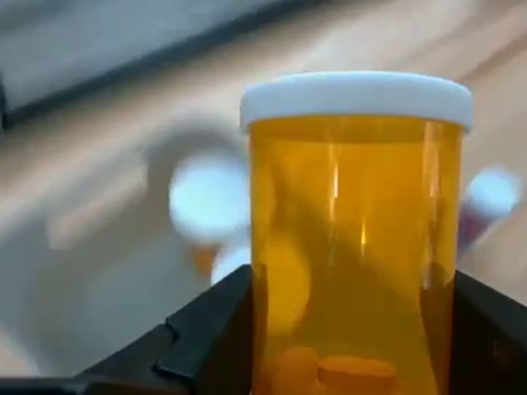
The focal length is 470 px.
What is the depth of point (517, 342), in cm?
6.8
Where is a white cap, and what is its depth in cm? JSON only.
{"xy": [404, 94], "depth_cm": 7.3}
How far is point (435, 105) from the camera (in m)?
0.075
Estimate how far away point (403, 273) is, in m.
0.076
